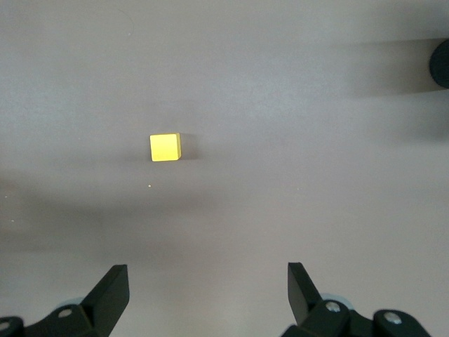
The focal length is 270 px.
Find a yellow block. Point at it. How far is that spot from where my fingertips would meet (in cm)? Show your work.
Where the fingertips would meet: pixel (208, 268), depth ≈ 16.4 cm
Yellow block: pixel (165, 145), depth ≈ 50.2 cm
Ahead = object depth - fingertip depth = 50.2 - 16.4 = 33.8 cm
Right of the fingertips ≈ -10.1 cm
Down from the fingertips ≈ -10.4 cm
Total distance = √(ahead² + right² + down²) = √(33.8² + (-10.1)² + (-10.4)²) = 36.8 cm
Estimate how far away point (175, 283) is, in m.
0.612
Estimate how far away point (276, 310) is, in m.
0.619
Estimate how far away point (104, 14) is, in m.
0.520
